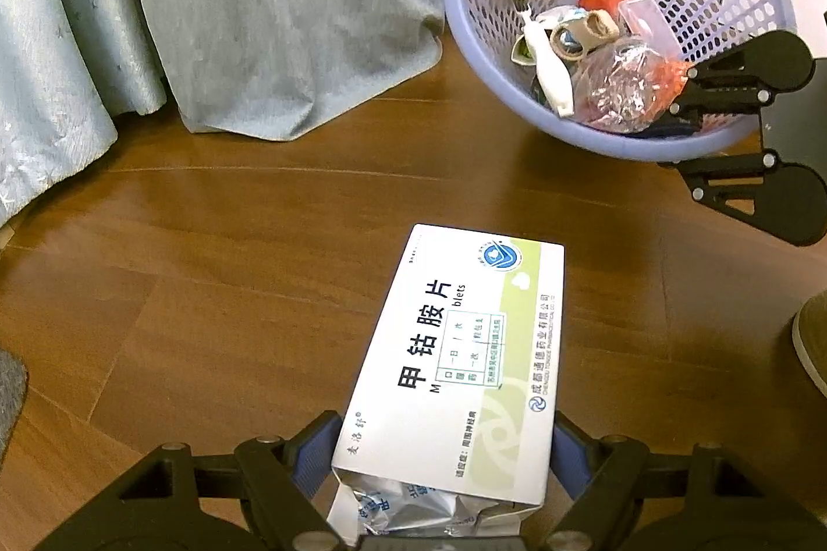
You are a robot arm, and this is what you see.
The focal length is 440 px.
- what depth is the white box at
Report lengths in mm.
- 132 mm or so.
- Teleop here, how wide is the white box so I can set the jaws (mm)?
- I'd say 62 mm.
